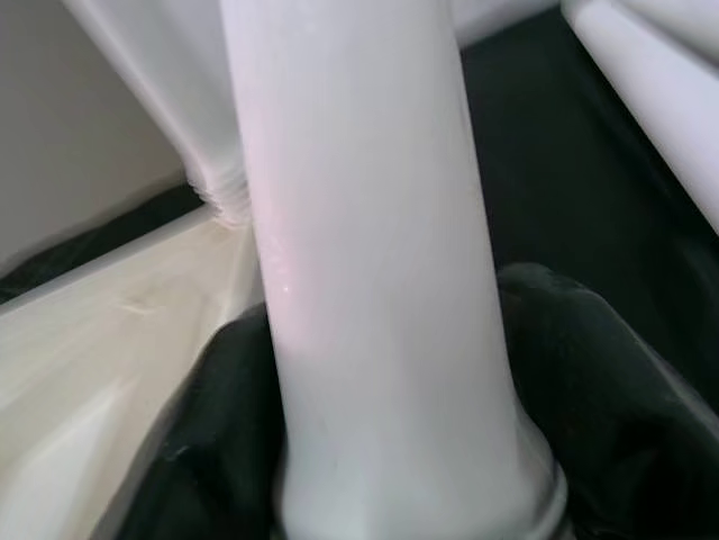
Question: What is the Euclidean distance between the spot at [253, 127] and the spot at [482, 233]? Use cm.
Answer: 3.6 cm

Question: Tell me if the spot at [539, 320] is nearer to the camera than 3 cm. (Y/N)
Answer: N

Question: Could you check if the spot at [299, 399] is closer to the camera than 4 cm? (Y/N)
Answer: N

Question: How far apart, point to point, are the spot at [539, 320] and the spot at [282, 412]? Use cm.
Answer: 3.8 cm

